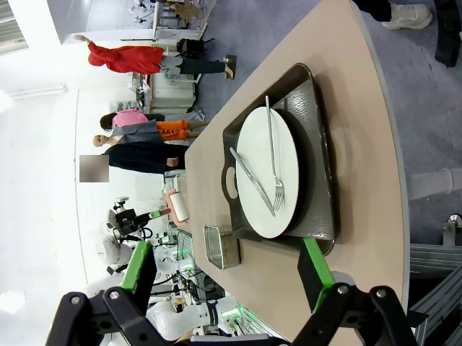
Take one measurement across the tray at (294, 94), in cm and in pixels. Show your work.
True size ≈ 29.8 cm
Opposite edges: (268, 88), (285, 248)
Size in the image = sqrt((285 - 268)^2 + (248 - 88)^2) = 161 px
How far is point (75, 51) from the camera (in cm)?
367.6
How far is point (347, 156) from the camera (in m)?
0.330
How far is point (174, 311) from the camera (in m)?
1.097
